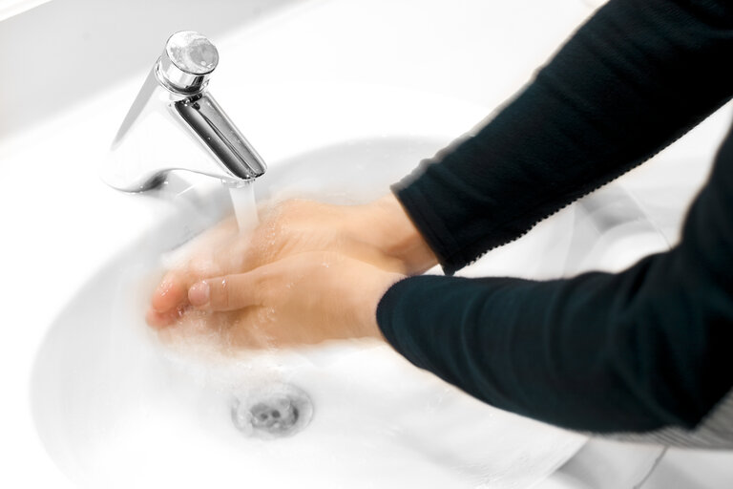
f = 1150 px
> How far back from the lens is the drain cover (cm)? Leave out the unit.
90.0
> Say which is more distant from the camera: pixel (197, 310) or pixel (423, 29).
pixel (423, 29)
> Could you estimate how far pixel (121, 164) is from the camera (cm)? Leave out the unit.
82.6
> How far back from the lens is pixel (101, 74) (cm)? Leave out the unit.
93.5
